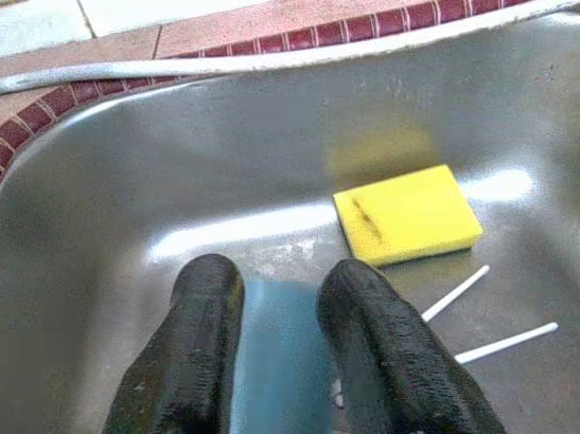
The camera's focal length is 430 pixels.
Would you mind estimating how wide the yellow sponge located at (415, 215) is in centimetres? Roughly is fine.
About 7 centimeters

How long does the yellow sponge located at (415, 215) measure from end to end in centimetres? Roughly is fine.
About 10 centimeters

